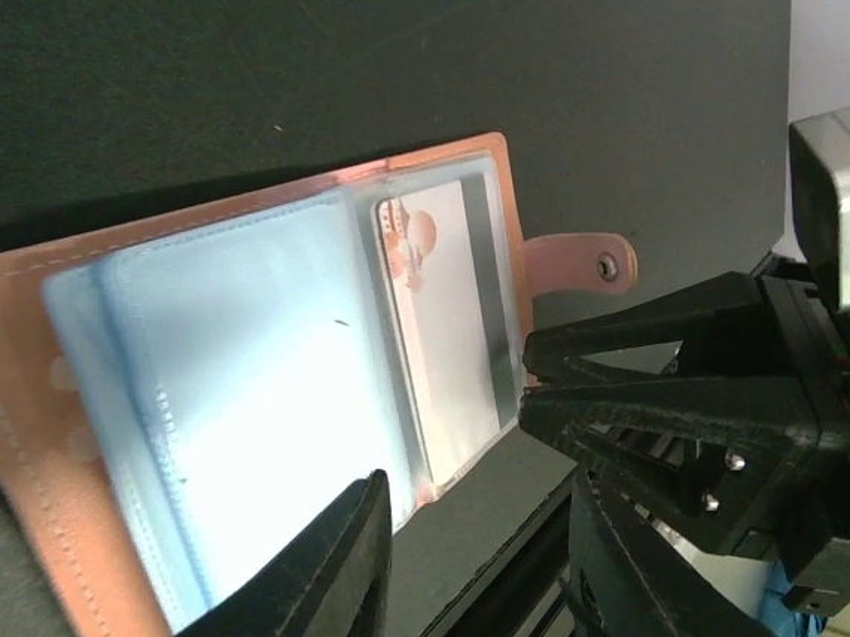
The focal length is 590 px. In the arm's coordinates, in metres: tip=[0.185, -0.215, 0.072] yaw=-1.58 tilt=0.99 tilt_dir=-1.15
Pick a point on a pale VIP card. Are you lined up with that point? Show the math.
Pale VIP card: at (425, 225)
Where the gripper would land, going straight down: (279, 444)
Offset right in the image: about 0.052 m
Offset up in the image: about 0.050 m
Image right, in the arm's axes = (cos(yaw), sin(yaw)) = (cos(-1.58), sin(-1.58)) = (-0.009, -1.000)
Image up, in the arm's axes = (-sin(yaw), cos(yaw)) = (1.000, -0.009)
Move = offset right * image right + offset up * image up = 0.052 * (-0.009, -1.000) + 0.050 * (1.000, -0.009) = (0.050, -0.052) m
Goal = tip + move = (0.185, -0.215) + (0.050, -0.052) = (0.235, -0.267) m
Length of the move = sqrt(0.050^2 + (-0.052)^2) = 0.072 m
Lined up (within 0.02 m)? 0.072 >= 0.02, so no
